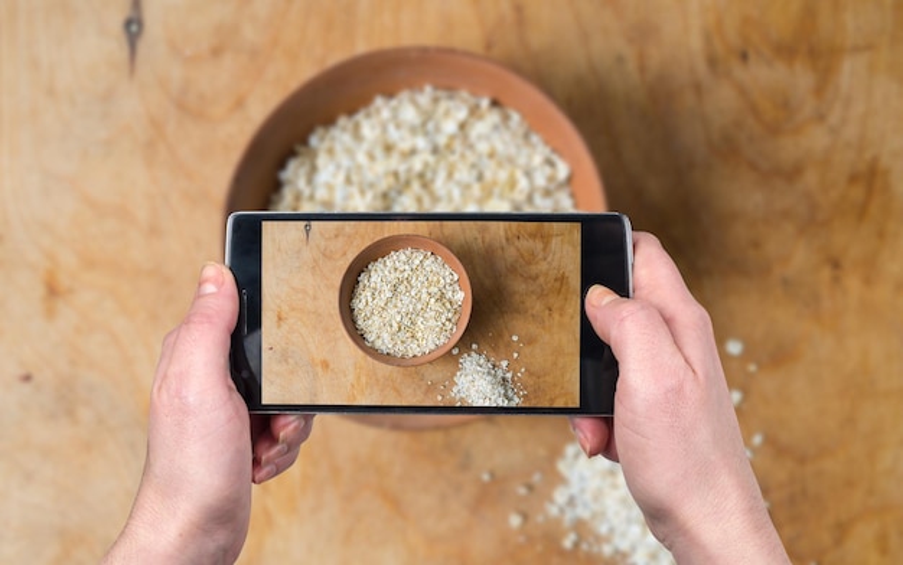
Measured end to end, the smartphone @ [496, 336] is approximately 5.8 inches.
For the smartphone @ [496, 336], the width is 2.9 inches.
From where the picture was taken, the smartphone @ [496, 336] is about 17.0 inches away.
